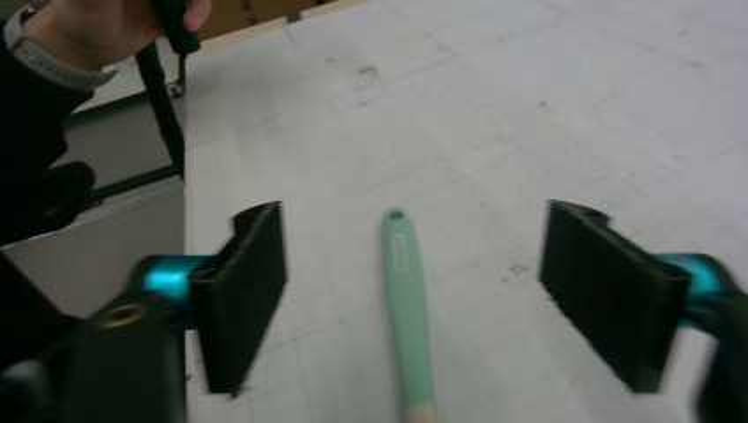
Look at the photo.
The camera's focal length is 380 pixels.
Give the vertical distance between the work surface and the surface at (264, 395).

0.0 centimeters

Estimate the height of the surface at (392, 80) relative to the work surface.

0.0 centimeters

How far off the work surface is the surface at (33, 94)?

5.3 centimeters

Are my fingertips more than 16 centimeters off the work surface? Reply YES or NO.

NO

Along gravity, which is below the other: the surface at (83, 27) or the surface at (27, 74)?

The surface at (27, 74)

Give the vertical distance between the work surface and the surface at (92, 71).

5.7 centimeters

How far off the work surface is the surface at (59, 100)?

4.3 centimeters

